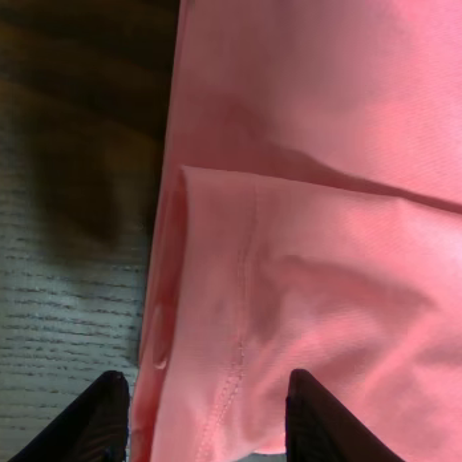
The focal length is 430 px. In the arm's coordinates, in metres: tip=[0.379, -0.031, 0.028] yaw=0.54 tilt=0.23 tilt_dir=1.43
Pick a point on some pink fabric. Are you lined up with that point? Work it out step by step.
Pink fabric: at (385, 256)
Spot straight below the gripper: (178, 319)
Offset right in the image ≈ 0.065 m
Offset up in the image ≈ 0.017 m
Image right, in the arm's axes = (cos(yaw), sin(yaw)) = (cos(0.54), sin(0.54)) = (0.858, 0.514)
Image up, in the arm's axes = (-sin(yaw), cos(yaw)) = (-0.514, 0.858)
Move = offset right × image right + offset up × image up = 0.065 × (0.858, 0.514) + 0.017 × (-0.514, 0.858) = (0.047, 0.048) m
New position = tip + move = (0.379, -0.031) + (0.047, 0.048) = (0.426, 0.017) m
Distance to move = √(0.047² + 0.048²) = 0.067 m
Lined up (within 0.02 m)? 0.067 ≥ 0.02, so no
